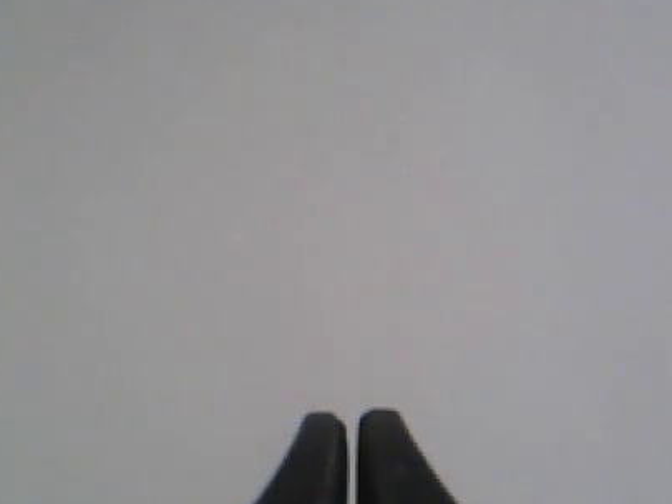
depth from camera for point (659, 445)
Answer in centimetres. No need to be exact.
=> 34
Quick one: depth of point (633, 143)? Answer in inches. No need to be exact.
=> 14
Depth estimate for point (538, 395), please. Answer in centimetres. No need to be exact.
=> 35
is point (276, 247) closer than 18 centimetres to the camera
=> No
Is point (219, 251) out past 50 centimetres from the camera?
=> No
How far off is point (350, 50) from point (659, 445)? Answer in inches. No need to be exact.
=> 9
